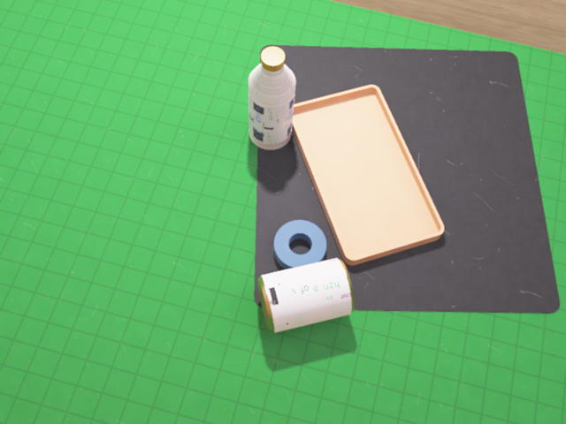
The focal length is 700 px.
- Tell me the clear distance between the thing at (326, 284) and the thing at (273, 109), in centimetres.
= 20
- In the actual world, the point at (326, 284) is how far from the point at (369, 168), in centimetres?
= 23
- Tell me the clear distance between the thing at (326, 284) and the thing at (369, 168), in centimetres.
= 2
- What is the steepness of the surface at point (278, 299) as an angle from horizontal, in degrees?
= 15
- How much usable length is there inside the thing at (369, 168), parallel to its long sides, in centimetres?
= 25
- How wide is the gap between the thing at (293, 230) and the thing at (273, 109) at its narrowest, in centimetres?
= 13
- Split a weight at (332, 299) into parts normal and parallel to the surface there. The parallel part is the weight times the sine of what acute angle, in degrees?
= 39
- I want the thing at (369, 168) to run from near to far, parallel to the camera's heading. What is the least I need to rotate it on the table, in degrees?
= 23
